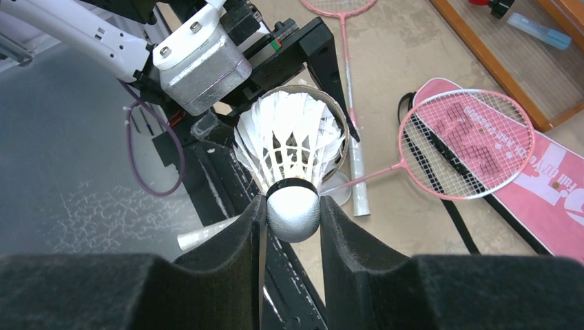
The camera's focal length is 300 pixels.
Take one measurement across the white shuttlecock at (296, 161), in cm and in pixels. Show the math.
Physical size ≈ 5.8 cm
Edges: (256, 181), (343, 140)
Size in the image = √((343 − 256)² + (181 − 140)²) = 96 px
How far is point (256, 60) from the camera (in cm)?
19.7
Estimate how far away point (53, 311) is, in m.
0.030
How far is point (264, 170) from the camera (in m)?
0.156
